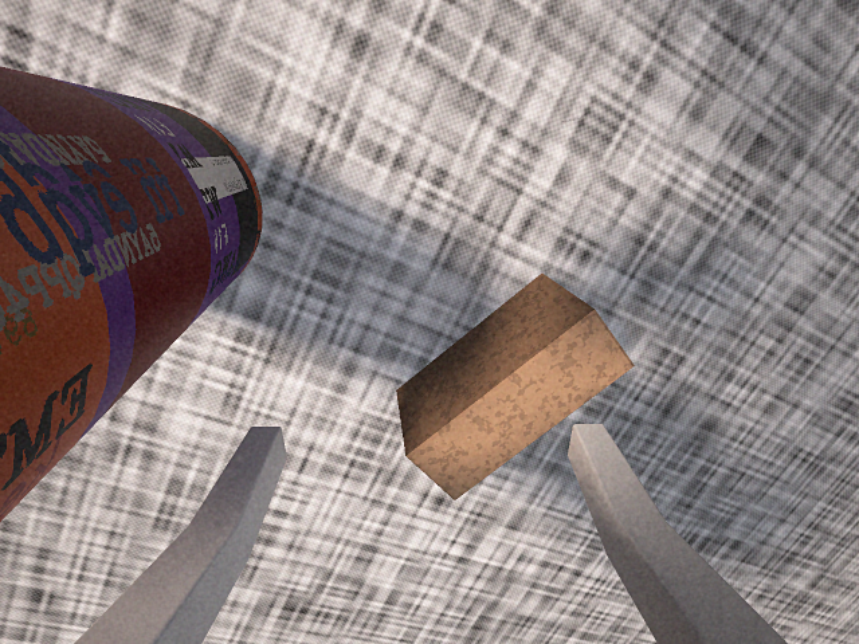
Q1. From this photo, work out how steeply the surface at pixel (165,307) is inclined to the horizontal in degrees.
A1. 90

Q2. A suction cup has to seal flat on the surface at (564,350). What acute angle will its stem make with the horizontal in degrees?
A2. 90

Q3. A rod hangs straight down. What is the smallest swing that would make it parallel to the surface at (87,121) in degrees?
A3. 0

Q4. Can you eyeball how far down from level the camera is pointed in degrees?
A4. 68

